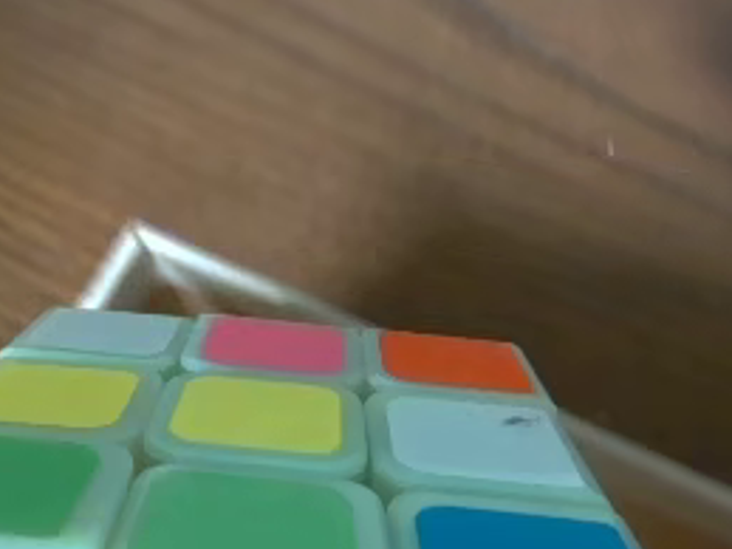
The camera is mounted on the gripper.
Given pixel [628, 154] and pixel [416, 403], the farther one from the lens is pixel [628, 154].
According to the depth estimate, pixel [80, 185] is 24.6 cm from the camera.
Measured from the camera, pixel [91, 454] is 7.2 cm away.
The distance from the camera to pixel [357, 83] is 25.3 cm.
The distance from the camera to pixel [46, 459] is 7.1 cm.
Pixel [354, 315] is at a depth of 22.8 cm.
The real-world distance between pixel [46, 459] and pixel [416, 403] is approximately 3.7 cm.
